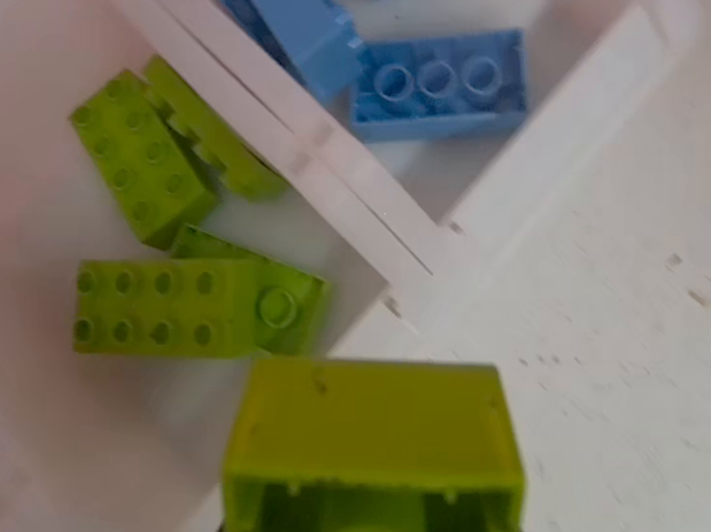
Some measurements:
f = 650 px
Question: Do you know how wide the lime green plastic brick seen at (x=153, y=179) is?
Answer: Approx. 3.2 centimetres

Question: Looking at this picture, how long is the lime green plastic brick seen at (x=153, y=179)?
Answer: Approx. 6.4 centimetres

